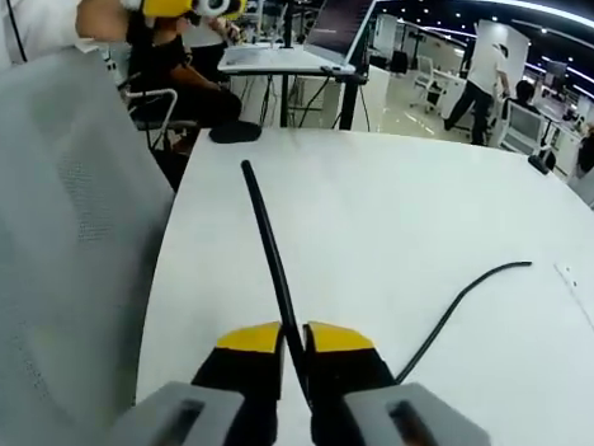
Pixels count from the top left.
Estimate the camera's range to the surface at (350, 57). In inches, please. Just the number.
17.4

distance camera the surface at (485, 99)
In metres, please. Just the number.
2.456

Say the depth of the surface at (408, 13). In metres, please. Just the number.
4.024

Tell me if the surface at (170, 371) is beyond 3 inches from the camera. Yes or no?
Yes.

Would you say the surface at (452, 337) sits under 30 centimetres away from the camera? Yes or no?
Yes.

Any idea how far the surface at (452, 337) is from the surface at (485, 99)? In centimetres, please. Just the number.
353.2

